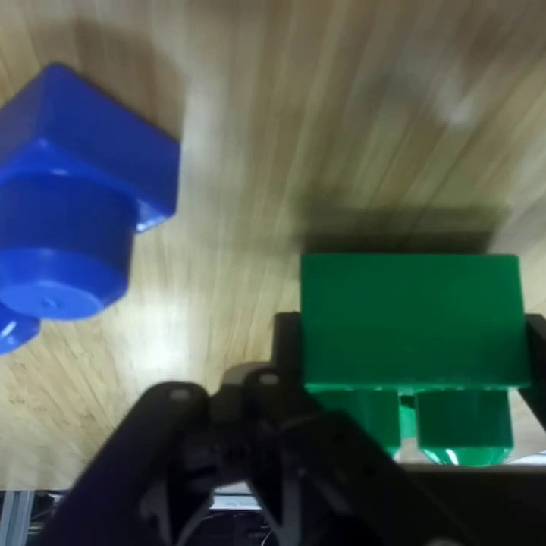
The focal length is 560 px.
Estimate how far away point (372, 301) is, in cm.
15.3
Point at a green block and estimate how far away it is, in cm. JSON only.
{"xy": [412, 317], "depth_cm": 15.2}
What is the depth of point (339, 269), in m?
0.156
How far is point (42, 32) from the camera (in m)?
0.099
